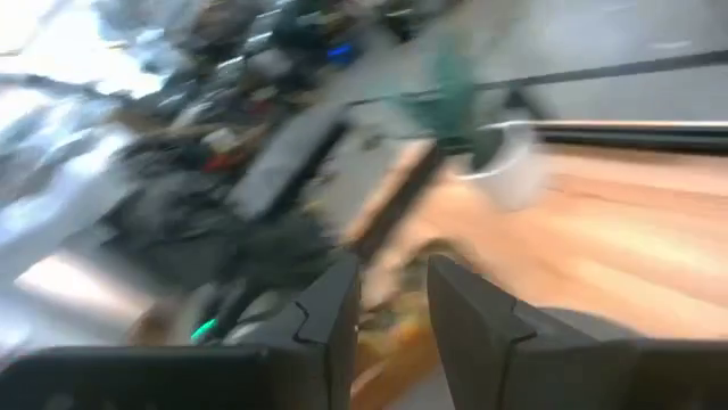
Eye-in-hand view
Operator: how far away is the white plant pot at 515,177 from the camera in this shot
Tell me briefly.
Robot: Roughly 44.5 centimeters from the viewpoint.
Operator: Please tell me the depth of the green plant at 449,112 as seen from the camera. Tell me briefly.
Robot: I'd say 43.2 centimeters.
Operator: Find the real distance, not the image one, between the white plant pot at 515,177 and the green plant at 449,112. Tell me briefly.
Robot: Estimated: 11.3 centimeters.
